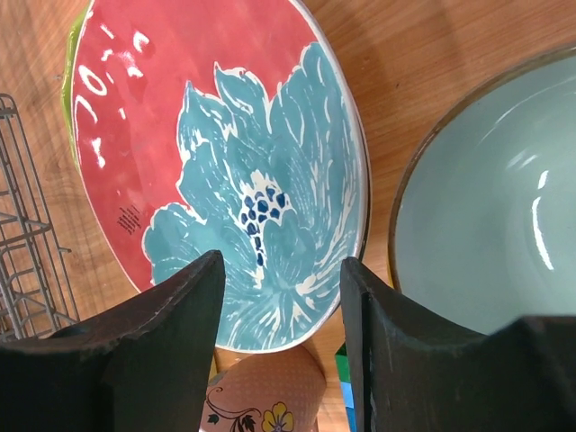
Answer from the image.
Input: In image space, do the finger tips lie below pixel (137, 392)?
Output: no
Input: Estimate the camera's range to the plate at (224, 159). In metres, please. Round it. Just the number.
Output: 0.21
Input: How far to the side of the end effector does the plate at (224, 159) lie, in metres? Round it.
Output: 0.03 left
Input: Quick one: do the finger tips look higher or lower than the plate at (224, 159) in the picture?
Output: lower
